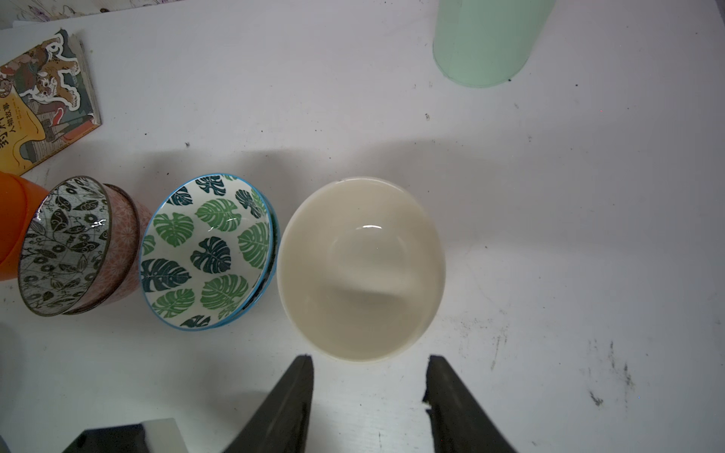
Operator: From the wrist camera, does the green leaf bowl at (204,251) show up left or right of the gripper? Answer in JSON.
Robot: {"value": "left"}
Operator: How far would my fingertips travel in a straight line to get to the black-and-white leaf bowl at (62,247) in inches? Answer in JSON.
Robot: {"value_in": 13.8}
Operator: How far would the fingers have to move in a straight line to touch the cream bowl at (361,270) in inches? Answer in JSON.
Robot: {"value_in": 4.9}
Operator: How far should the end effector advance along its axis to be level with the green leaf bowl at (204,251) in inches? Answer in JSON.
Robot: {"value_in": 6.1}
